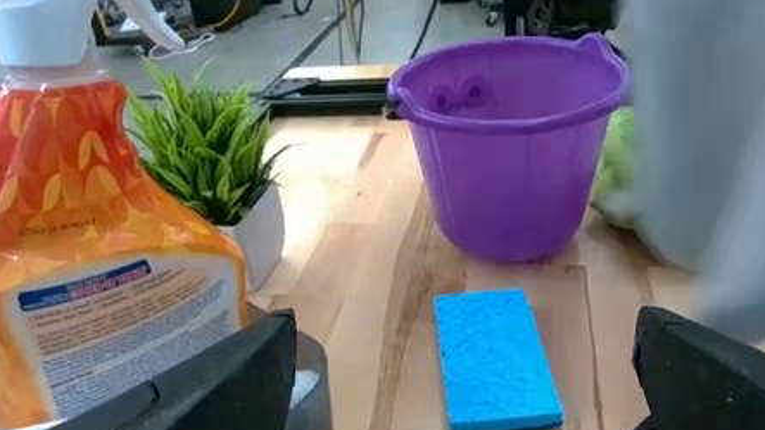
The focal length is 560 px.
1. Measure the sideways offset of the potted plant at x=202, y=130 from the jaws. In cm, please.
15.3 centimetres to the left.
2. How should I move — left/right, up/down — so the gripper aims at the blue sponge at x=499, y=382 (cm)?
3.6 centimetres to the right / 13.3 centimetres down.
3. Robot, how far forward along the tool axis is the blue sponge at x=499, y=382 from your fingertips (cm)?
17.4 centimetres.
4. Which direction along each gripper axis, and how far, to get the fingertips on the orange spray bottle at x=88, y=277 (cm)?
13.4 centimetres to the left / 3.1 centimetres down / 9.4 centimetres forward.
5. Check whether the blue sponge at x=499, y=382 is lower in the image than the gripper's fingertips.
Yes.
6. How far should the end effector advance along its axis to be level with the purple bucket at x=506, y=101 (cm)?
38.3 centimetres.
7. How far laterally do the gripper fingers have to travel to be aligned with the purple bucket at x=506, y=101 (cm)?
6.3 centimetres to the right.
